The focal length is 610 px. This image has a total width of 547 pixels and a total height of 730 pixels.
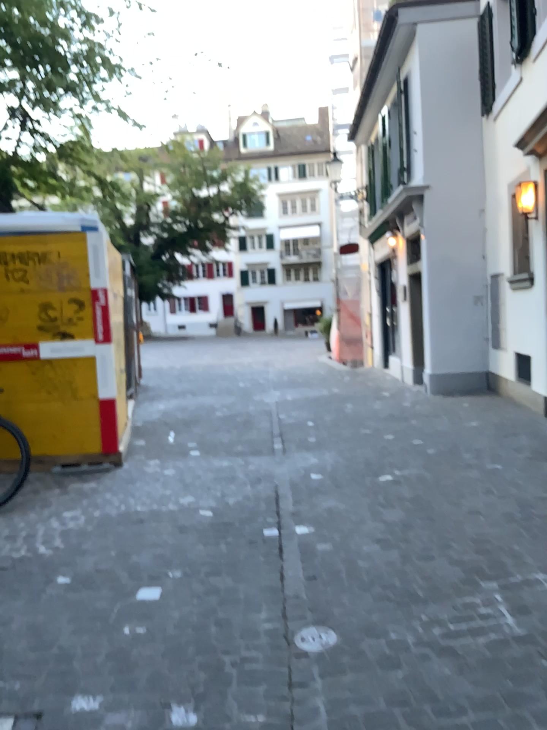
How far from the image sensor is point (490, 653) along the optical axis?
229cm

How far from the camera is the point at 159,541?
3.79 meters

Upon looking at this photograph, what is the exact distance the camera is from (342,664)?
2.32 metres

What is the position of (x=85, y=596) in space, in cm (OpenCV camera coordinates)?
(-92, 118, 304)

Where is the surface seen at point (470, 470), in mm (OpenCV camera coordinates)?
(1534, 880, 4770)

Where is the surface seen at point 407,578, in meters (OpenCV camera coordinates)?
(0.66, 1.08, 2.98)

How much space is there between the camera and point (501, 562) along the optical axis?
3.06 m

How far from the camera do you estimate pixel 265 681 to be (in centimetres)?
225

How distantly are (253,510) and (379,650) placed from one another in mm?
2021

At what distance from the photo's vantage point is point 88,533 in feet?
13.1

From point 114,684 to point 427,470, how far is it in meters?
3.21

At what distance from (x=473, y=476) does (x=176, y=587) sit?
2510 mm

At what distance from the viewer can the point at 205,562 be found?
11.3 feet

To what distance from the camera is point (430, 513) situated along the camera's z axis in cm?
390

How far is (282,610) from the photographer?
9.19 feet
